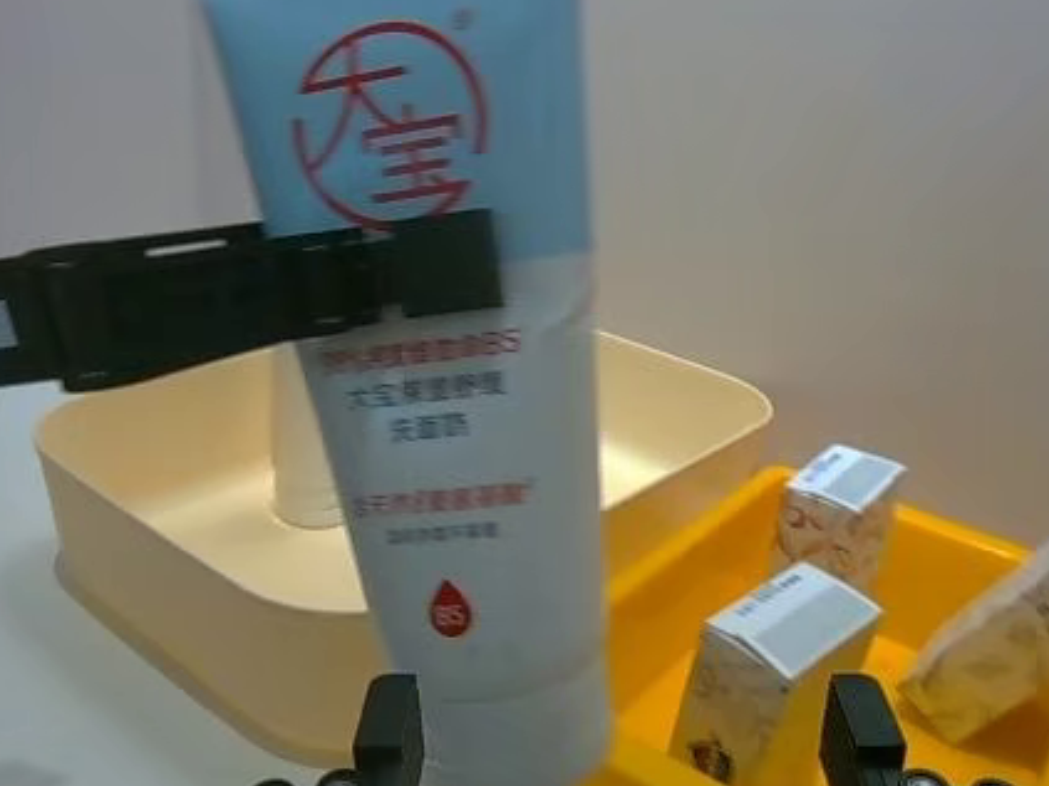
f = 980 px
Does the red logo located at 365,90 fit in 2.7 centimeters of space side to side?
nope

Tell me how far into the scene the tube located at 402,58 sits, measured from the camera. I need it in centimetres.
17.4

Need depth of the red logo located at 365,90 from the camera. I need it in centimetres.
17.7

